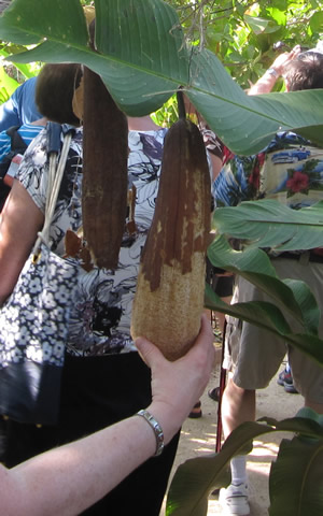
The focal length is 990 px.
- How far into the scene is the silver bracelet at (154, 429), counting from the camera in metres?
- 1.42 metres
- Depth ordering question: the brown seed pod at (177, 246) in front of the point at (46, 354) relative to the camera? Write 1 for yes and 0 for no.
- 1
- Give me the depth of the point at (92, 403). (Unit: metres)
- 1.93 metres
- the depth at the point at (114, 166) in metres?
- 1.24 metres
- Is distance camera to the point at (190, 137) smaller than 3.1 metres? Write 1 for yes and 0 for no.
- 1
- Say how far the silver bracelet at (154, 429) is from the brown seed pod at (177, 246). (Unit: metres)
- 0.30 metres
